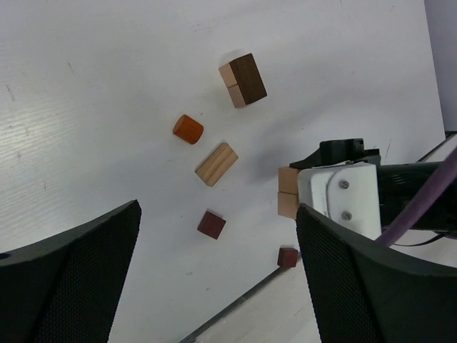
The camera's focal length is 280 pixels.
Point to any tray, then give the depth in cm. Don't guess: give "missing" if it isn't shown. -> missing
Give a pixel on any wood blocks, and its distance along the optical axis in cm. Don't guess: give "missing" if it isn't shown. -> x=216, y=163, 38.7 cm
